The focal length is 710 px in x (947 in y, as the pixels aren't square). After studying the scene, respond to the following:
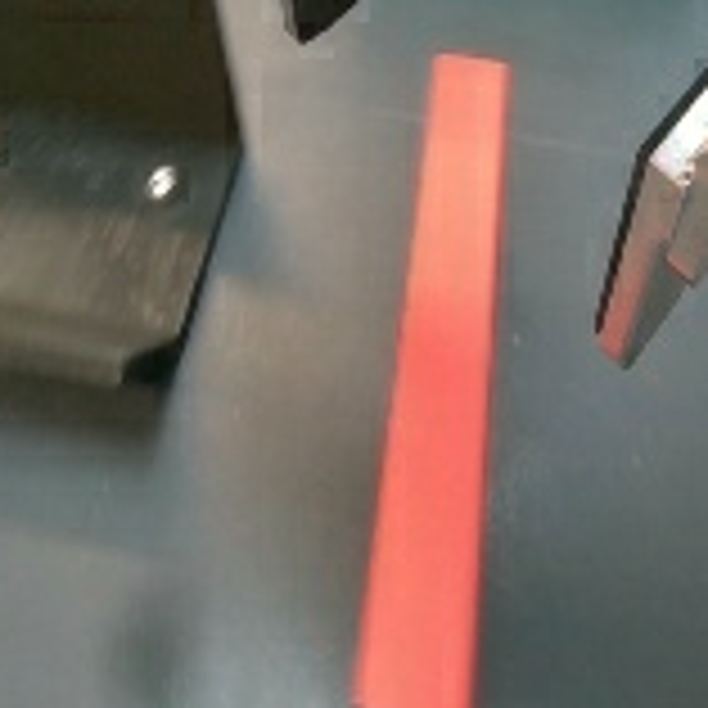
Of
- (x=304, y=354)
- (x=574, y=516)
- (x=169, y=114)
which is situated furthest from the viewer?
(x=169, y=114)

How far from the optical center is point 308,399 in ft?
0.823

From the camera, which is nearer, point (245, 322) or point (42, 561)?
point (42, 561)

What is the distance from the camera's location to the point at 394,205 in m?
0.281

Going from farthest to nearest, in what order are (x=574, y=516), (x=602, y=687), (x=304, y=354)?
(x=304, y=354) > (x=574, y=516) > (x=602, y=687)

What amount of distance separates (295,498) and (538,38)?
196 mm

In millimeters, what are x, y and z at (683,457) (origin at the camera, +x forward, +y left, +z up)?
(232, -112, -27)

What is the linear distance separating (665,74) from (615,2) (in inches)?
1.65

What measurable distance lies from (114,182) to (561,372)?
0.181m

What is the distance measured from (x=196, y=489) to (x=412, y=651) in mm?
109

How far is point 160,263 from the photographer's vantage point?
0.880ft

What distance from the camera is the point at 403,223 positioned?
0.278 metres

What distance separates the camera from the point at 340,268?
27.1 cm

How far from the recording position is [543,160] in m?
0.286

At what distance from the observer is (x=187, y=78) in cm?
27.1

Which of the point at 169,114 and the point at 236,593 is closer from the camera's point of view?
the point at 236,593

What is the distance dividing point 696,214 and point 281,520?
0.163 metres

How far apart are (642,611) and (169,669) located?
14.4cm

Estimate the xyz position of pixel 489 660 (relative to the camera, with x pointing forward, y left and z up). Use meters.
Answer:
(0.213, -0.041, -0.069)

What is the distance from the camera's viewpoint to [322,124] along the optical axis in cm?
30.1

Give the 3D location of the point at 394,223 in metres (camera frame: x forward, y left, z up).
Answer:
(0.278, -0.016, 0.039)

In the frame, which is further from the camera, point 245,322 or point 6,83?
point 6,83

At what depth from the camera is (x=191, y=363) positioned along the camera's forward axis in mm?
259
